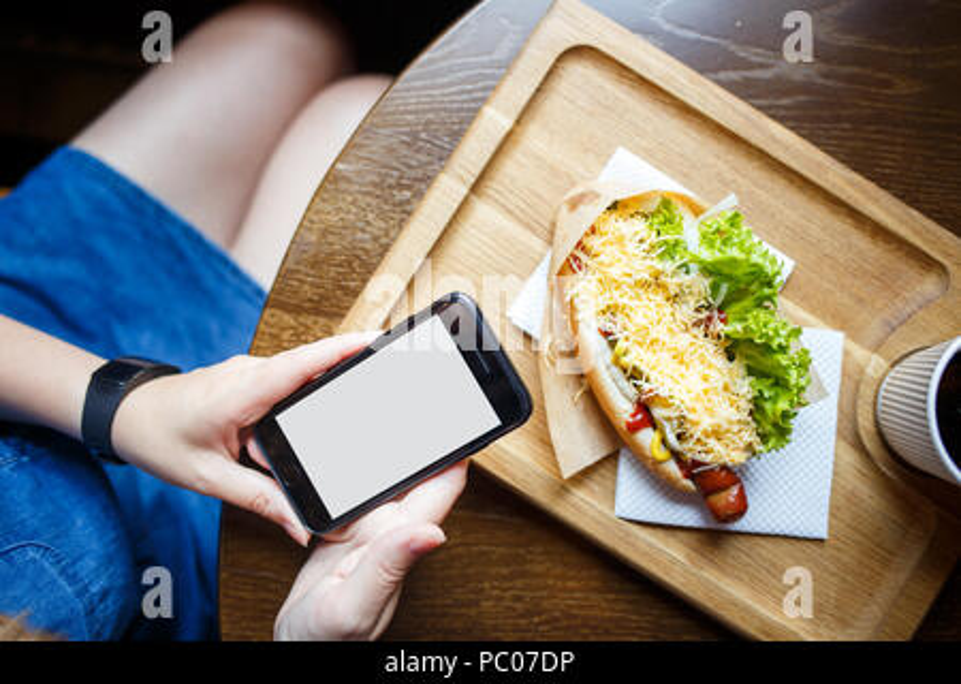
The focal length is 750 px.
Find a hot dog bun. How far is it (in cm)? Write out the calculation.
Location: (613, 377)
Opposite edges: (575, 189), (716, 518)
Apparent size = sqrt((716 - 575)^2 + (518 - 189)^2) = 358 px
Real size: about 19.8 cm
Depth = focal length * real size / apparent size = 750 * 19.8 / 358 = 41.5 cm
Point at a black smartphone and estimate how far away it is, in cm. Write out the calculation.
Location: (394, 415)
Opposite edges: (280, 484), (502, 349)
Apparent size = sqrt((502 - 280)^2 + (484 - 349)^2) = 260 px
Real size: about 13.2 cm
Depth = focal length * real size / apparent size = 750 * 13.2 / 260 = 38.1 cm
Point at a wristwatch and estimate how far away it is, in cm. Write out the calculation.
Location: (112, 398)
Opposite edges: (86, 445), (139, 360)
Apparent size = sqrt((139 - 86)^2 + (445 - 360)^2) = 100 px
Real size: about 5.2 cm
Depth = focal length * real size / apparent size = 750 * 5.2 / 100 = 39.0 cm
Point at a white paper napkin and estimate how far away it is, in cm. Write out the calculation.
Location: (769, 473)
Opposite edges: (603, 174), (816, 537)
Apparent size = sqrt((816 - 603)^2 + (537 - 174)^2) = 421 px
Real size: about 23.9 cm
Depth = focal length * real size / apparent size = 750 * 23.9 / 421 = 42.6 cm
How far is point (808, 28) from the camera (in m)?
0.426
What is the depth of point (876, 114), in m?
0.428
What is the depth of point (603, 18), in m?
0.430
